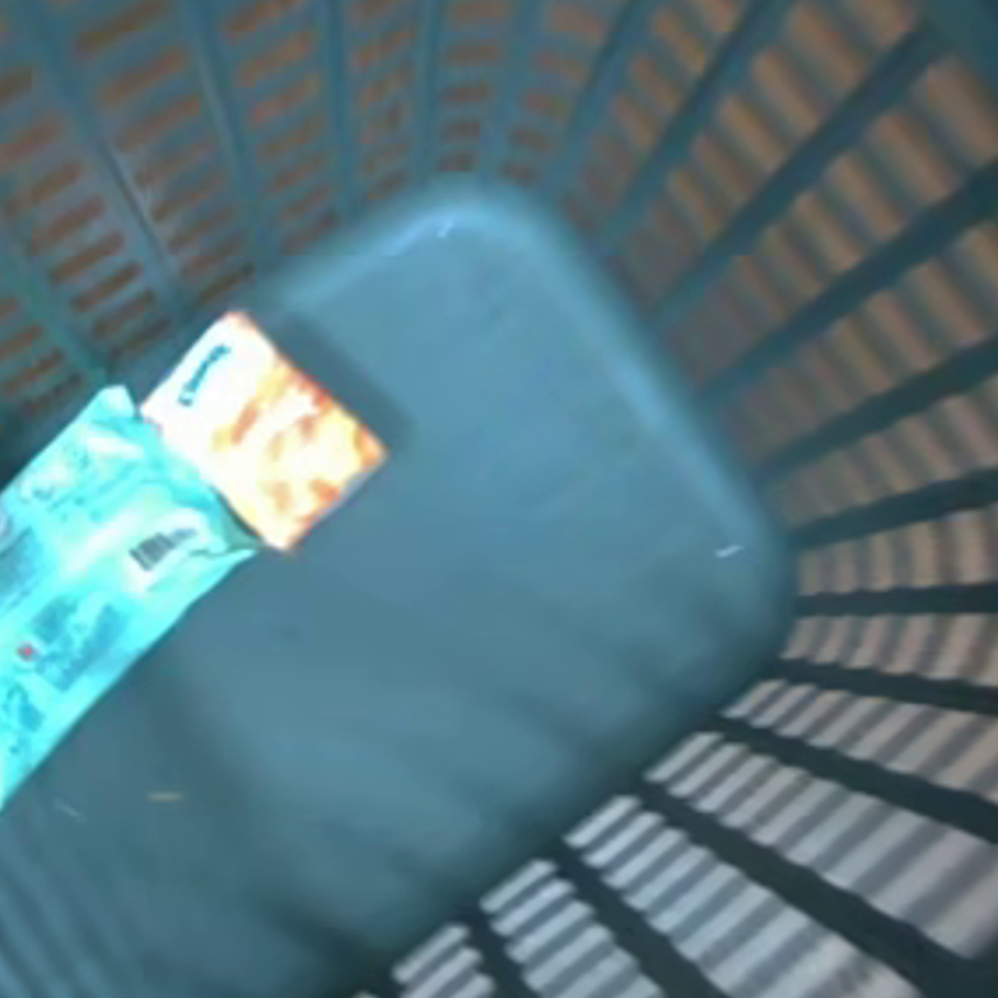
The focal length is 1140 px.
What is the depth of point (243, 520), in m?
0.40
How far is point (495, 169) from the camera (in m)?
0.44
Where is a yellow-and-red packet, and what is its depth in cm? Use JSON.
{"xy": [243, 414], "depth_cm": 40.3}
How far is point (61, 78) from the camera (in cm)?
26.4
